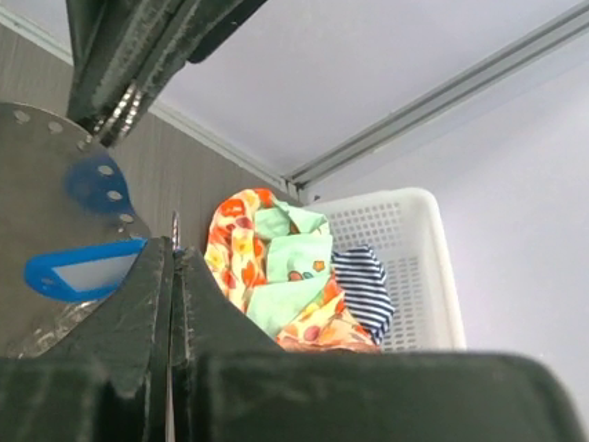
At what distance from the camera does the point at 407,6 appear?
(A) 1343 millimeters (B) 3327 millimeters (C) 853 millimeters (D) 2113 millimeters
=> C
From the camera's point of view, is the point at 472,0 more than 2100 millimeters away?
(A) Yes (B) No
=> B
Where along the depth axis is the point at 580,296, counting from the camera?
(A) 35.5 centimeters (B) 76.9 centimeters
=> B
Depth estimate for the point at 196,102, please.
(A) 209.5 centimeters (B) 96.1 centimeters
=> B
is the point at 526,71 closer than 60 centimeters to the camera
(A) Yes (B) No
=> B
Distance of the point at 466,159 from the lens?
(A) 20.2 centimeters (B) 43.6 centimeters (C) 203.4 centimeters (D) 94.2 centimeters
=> D
